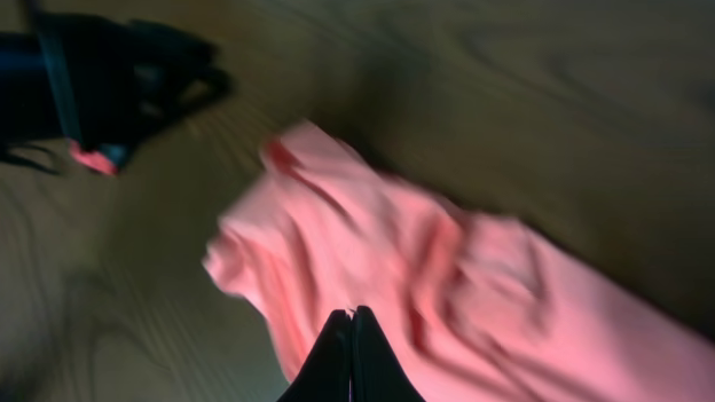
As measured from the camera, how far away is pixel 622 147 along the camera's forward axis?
10.69 inches

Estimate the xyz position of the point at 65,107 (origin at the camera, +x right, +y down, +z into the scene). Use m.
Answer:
(-0.139, -0.045, 0.173)

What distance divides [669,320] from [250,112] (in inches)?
16.42

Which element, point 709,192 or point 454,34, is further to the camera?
point 454,34

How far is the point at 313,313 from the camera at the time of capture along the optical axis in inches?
10.63

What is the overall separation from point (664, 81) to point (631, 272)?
154 mm

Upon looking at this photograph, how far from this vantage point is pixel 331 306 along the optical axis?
273 millimetres

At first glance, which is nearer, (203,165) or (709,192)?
(709,192)

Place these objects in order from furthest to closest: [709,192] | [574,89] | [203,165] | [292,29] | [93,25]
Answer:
1. [292,29]
2. [203,165]
3. [574,89]
4. [709,192]
5. [93,25]

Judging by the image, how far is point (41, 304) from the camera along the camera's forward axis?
0.422m

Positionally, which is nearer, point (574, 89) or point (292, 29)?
point (574, 89)

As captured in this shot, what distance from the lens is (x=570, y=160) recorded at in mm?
281

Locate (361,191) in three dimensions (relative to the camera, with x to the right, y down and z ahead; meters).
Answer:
(0.003, -0.007, 0.282)

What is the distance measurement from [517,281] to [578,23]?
251 mm

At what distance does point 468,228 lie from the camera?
0.858 feet

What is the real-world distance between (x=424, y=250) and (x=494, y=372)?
8.5 centimetres

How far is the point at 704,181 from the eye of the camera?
0.244 m

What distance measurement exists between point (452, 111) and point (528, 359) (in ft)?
0.690

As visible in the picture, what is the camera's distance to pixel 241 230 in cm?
30.7

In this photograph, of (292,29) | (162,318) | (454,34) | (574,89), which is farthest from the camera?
(292,29)

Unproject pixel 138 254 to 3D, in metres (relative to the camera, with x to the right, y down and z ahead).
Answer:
(-0.240, 0.059, 0.401)

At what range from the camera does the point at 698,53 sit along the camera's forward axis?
28.2 cm

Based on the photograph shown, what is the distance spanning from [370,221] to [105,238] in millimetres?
350
